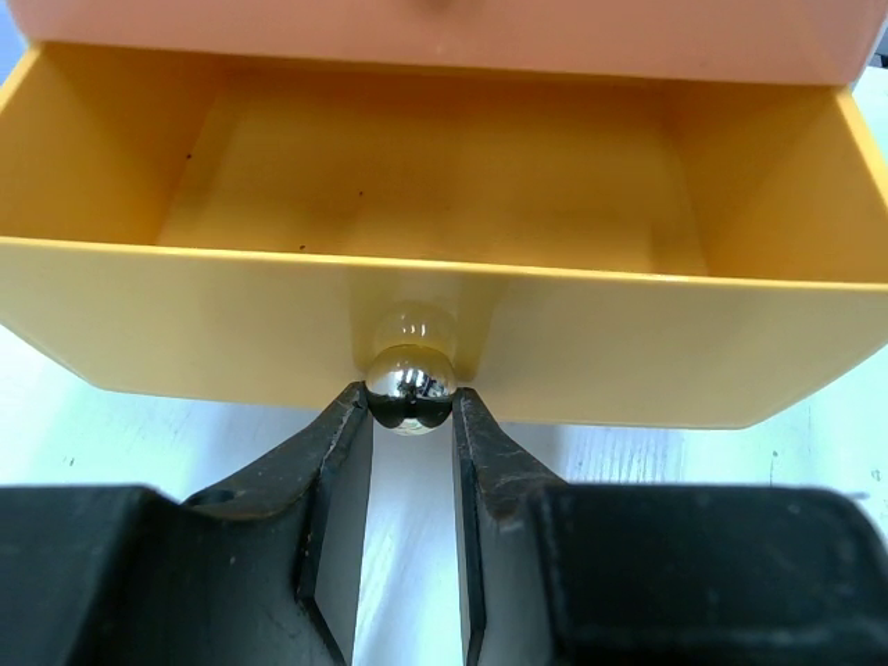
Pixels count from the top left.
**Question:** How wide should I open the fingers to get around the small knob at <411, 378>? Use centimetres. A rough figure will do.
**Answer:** 2 cm.

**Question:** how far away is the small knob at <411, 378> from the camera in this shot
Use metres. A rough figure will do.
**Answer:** 0.13 m.

